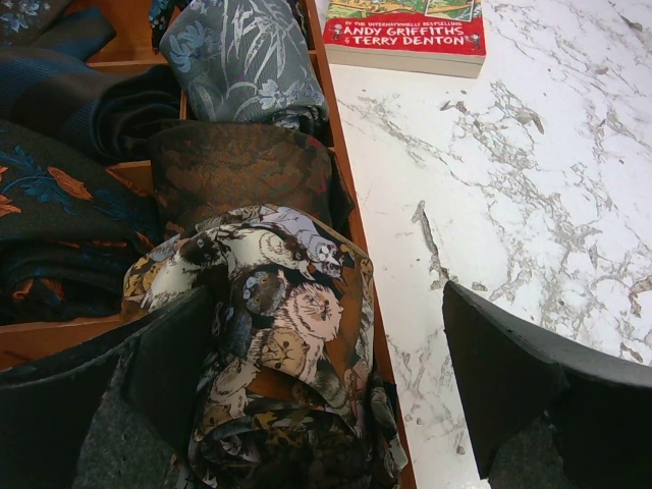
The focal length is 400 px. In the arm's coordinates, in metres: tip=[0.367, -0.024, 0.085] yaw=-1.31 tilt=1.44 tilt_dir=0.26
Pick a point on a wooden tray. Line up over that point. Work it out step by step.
Wooden tray: pixel (28, 341)
Spot straight below the gripper: (327, 295)
Error right in the picture ≈ -0.132 m
Error up in the picture ≈ -0.007 m
Picture right, in the arm's axes = (cos(yaw), sin(yaw)) = (cos(-1.31), sin(-1.31)) = (0.258, -0.966)
Picture up, in the arm's axes = (-sin(yaw), cos(yaw)) = (0.966, 0.258)
Move = error right · picture right + error up · picture up = -0.132 · (0.258, -0.966) + (-0.007) · (0.966, 0.258) = (-0.041, 0.126) m
Goal = tip + move = (0.367, -0.024) + (-0.041, 0.126) = (0.326, 0.102) m
Length of the move = √((-0.041)² + 0.126²) = 0.133 m
Lined up before the move (within 0.02 m)? 0.133 ≥ 0.02, so no
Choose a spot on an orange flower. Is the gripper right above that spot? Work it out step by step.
Orange flower: pixel (71, 185)
Spot straight below the gripper: (327, 295)
Error right in the picture ≈ -0.108 m
Error up in the picture ≈ 0.045 m
Picture right, in the arm's axes = (cos(yaw), sin(yaw)) = (cos(-1.31), sin(-1.31)) = (0.258, -0.966)
Picture up, in the arm's axes = (-sin(yaw), cos(yaw)) = (0.966, 0.258)
Move = error right · picture right + error up · picture up = -0.108 · (0.258, -0.966) + 0.045 · (0.966, 0.258) = (0.016, 0.116) m
Goal = tip + move = (0.367, -0.024) + (0.016, 0.116) = (0.383, 0.092) m
Length of the move = √(0.016² + 0.116²) = 0.117 m
Lined up (within 0.02 m)? 0.117 ≥ 0.02, so no
